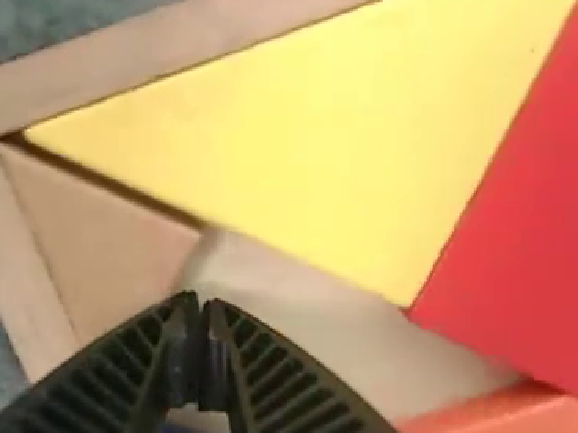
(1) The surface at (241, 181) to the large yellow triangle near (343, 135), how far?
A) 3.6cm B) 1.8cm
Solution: B
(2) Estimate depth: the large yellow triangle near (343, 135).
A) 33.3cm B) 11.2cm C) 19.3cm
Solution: B
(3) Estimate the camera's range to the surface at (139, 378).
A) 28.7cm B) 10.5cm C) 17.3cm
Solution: B
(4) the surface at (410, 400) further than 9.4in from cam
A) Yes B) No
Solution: B
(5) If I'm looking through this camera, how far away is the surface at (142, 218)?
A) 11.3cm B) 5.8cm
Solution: A
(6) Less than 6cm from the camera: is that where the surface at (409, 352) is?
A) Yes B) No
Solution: B
